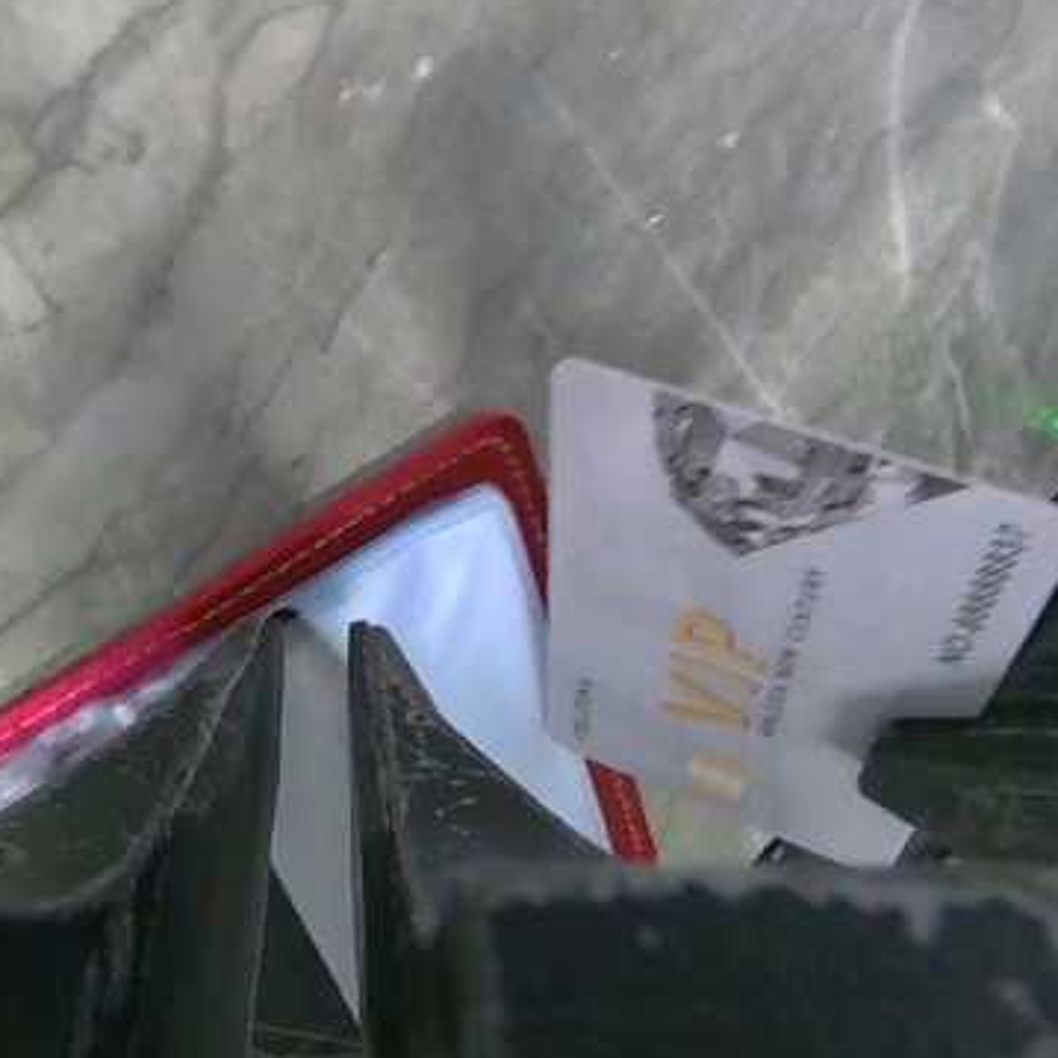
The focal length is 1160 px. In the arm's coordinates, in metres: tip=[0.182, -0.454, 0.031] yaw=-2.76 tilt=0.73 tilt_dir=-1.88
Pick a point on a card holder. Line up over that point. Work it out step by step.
Card holder: pixel (305, 552)
Spot straight below the gripper: (310, 608)
Error right in the picture ~ 0.000 m
Error up in the picture ~ 0.008 m
Picture right, in the arm's axes = (cos(yaw), sin(yaw)) = (cos(-2.76), sin(-2.76)) = (-0.928, -0.372)
Picture up, in the arm's axes = (-sin(yaw), cos(yaw)) = (0.372, -0.928)
Move = error right * picture right + error up * picture up = 0.000 * (-0.928, -0.372) + 0.008 * (0.372, -0.928) = (0.003, -0.007) m
Goal = tip + move = (0.182, -0.454) + (0.003, -0.007) = (0.185, -0.461) m
Length of the move = sqrt(0.003**2 + (-0.007)**2) = 0.008 m
Lined up to begin with (within 0.02 m)? 0.008 < 0.02, so yes
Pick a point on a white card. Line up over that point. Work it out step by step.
White card: pixel (776, 596)
Spot straight below the gripper: (310, 608)
Error right in the picture ~ 0.040 m
Error up in the picture ~ 0.011 m
Picture right, in the arm's axes = (cos(yaw), sin(yaw)) = (cos(-2.76), sin(-2.76)) = (-0.928, -0.372)
Picture up, in the arm's axes = (-sin(yaw), cos(yaw)) = (0.372, -0.928)
Move = error right * picture right + error up * picture up = 0.040 * (-0.928, -0.372) + 0.011 * (0.372, -0.928) = (-0.033, -0.025) m
Goal = tip + move = (0.182, -0.454) + (-0.033, -0.025) = (0.149, -0.479) m
Length of the move = sqrt((-0.033)**2 + (-0.025)**2) = 0.041 m
Lined up to begin with (within 0.02 m)? 0.041 >= 0.02, so no
